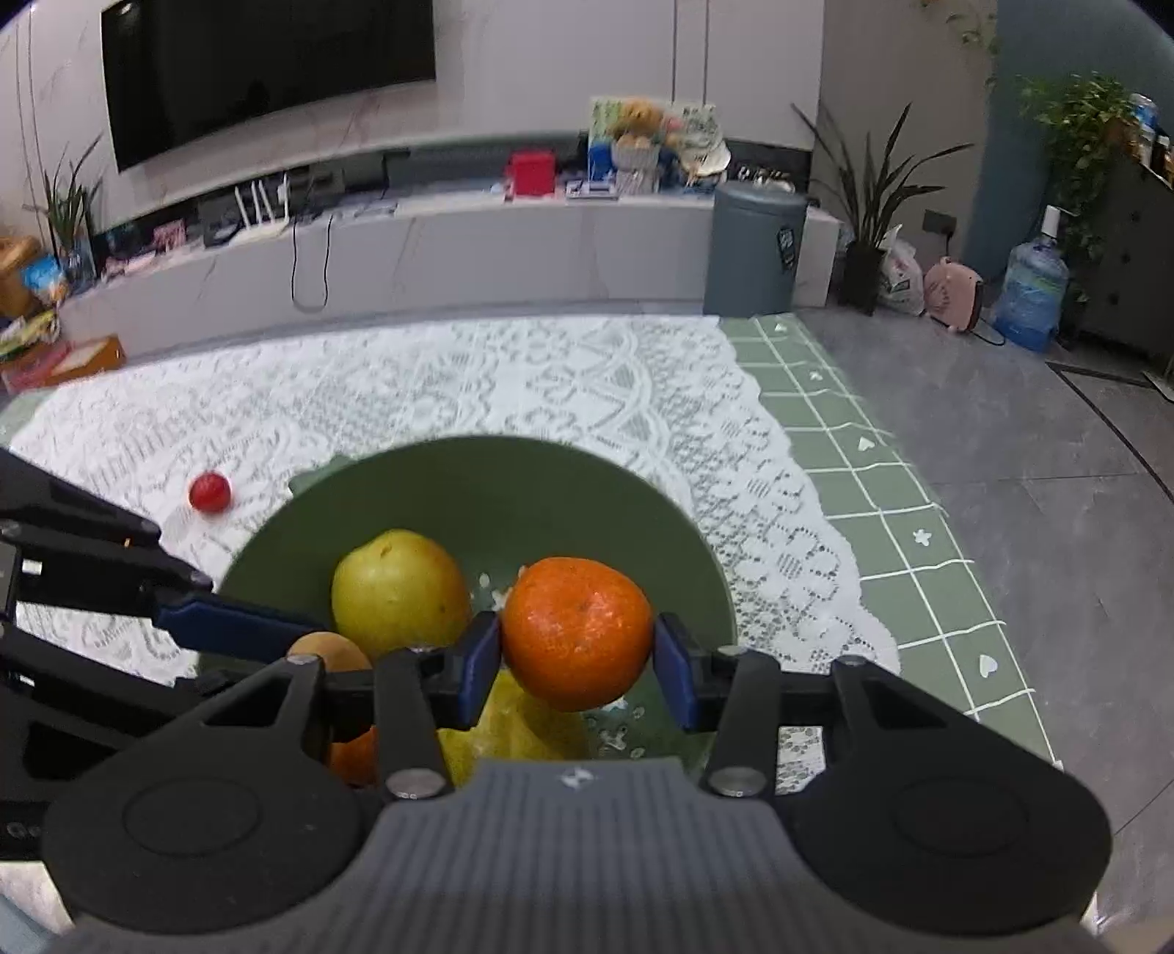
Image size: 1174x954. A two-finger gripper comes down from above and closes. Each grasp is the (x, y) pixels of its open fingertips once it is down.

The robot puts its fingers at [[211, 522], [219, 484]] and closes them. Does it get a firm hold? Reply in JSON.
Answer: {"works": true}

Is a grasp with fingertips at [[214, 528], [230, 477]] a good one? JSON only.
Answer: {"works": true}

